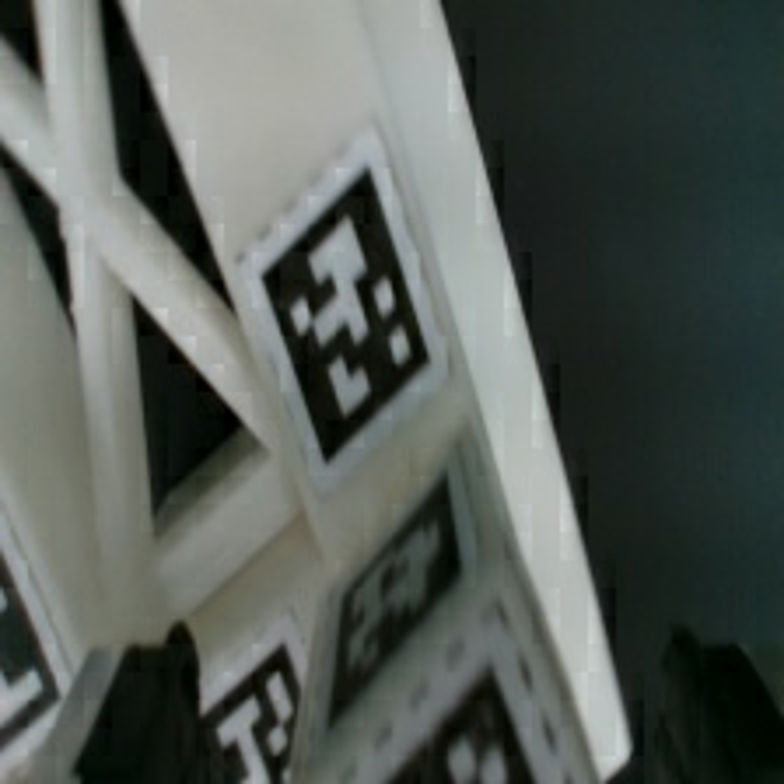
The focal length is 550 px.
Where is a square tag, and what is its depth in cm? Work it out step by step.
Position in the image: (337, 292)
Edges: (261, 338), (424, 286)
Apparent size = √((424 - 261)² + (338 - 286)²) = 171 px
True size ≈ 2.6 cm
Depth = focal length × true size / apparent size = 550 × 2.6 / 171 = 8.4 cm
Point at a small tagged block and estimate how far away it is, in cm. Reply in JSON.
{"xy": [435, 659], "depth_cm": 6.1}
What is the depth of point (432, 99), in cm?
14.7
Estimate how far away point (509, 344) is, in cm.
15.9
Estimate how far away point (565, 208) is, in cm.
18.5
